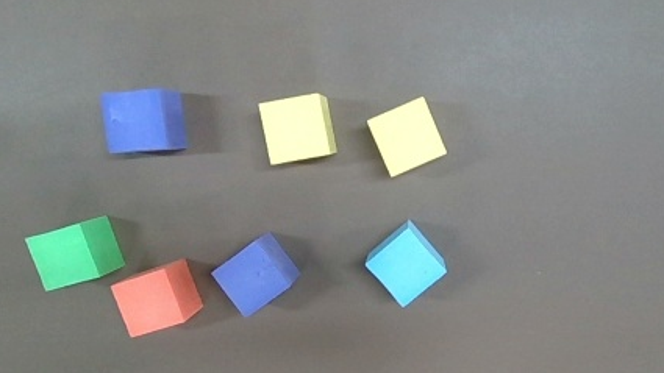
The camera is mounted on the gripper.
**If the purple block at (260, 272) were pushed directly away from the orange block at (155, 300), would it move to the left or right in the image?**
right

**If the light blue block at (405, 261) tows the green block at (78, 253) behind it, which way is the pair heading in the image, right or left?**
right

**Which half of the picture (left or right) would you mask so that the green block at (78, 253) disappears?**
left

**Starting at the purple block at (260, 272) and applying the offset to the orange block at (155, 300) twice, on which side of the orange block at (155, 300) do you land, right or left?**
left

